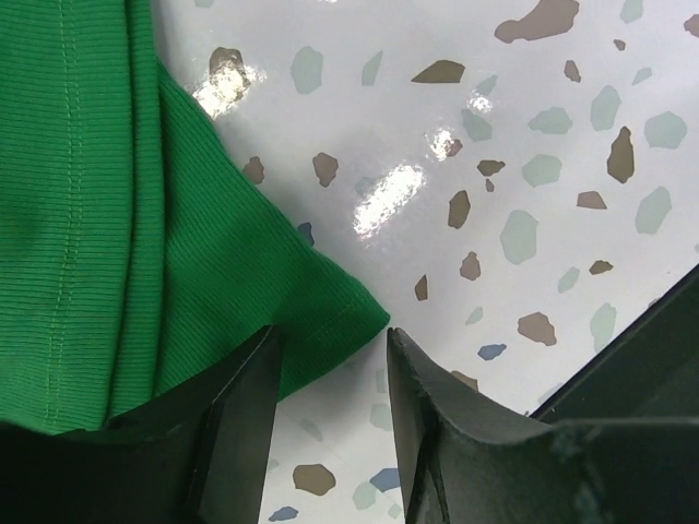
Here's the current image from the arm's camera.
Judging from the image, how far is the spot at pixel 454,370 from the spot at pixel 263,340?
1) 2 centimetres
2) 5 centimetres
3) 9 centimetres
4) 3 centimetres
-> 3
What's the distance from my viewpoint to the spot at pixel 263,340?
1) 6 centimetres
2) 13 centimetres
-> 2
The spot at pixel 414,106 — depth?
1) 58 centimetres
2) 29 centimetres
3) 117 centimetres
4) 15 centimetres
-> 4
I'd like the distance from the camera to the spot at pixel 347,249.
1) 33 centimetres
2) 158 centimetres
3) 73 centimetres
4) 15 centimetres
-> 4
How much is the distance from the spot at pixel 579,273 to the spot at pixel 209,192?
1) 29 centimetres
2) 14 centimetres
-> 2
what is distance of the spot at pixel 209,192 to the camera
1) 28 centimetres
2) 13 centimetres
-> 2
